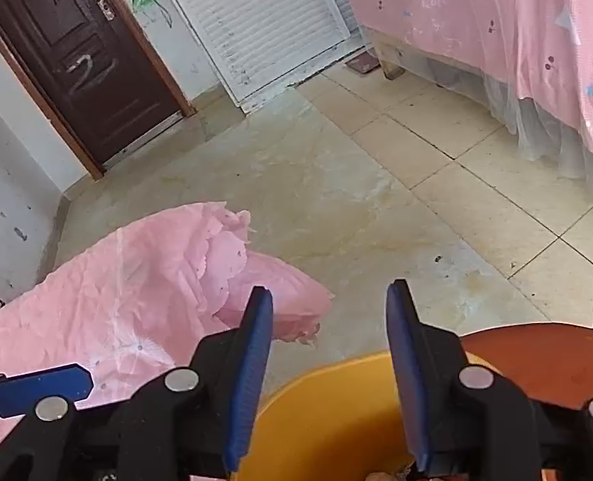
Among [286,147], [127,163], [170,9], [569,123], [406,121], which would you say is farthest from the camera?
[127,163]

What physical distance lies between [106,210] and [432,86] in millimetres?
1957

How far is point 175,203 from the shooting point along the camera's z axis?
208.8 centimetres

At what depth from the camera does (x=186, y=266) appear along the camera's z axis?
1.200ft

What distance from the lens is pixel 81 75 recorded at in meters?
2.553

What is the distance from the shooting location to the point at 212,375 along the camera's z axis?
0.284 feet

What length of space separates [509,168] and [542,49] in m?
0.432

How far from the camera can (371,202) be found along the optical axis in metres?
1.441

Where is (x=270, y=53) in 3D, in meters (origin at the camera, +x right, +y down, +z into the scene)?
(-0.156, -1.045, 2.283)

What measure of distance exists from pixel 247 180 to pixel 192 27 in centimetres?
93.5

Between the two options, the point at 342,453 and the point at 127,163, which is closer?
the point at 342,453

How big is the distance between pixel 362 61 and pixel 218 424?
7.876 feet

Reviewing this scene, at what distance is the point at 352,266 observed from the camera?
1290mm

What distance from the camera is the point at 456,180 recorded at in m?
1.315

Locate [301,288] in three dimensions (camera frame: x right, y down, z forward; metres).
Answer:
(0.005, 0.054, 0.489)

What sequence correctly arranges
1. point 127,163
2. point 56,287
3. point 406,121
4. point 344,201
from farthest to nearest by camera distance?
1. point 127,163
2. point 406,121
3. point 344,201
4. point 56,287

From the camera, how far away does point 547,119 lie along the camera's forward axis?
101.8 centimetres

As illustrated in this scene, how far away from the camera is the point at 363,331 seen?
3.663ft

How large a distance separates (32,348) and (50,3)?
112.61 inches

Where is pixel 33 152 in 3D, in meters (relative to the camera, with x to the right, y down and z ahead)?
(-1.894, -0.569, 2.661)

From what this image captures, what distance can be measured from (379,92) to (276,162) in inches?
22.87

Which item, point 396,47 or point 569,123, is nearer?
point 569,123

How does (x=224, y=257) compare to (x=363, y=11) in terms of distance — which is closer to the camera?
(x=224, y=257)
